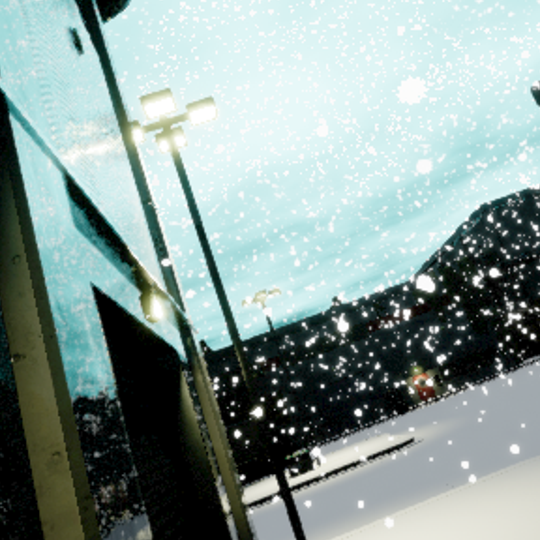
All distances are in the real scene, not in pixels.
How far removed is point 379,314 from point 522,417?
3505 cm

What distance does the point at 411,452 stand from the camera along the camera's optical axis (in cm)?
2804

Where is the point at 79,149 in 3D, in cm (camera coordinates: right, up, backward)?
(-209, 135, -644)

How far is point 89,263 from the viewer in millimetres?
5174

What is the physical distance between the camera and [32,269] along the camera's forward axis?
2976 millimetres

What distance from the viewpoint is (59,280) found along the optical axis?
3.25 metres

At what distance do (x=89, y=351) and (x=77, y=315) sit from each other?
0.21 metres

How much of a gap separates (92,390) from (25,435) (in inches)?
21.0

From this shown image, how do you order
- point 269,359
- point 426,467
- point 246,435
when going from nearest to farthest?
point 426,467, point 246,435, point 269,359

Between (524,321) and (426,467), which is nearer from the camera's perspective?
(426,467)

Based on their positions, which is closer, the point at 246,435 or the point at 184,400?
the point at 184,400

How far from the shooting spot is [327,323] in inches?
2384

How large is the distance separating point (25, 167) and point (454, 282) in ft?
202

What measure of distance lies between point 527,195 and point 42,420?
2652 inches

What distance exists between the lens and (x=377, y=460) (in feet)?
98.5

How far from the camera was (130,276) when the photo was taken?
22.6 ft

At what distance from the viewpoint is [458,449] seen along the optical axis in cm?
2386

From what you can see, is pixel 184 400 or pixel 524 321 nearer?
pixel 184 400

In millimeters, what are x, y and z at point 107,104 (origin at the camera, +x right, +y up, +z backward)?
(-3101, 3201, -11061)

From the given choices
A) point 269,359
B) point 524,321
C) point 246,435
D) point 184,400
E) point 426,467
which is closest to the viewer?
point 184,400

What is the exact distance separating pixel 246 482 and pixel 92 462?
45.5 meters

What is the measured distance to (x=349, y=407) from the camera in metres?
59.1

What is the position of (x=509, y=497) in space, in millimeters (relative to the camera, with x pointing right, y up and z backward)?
(4766, -4417, -12878)
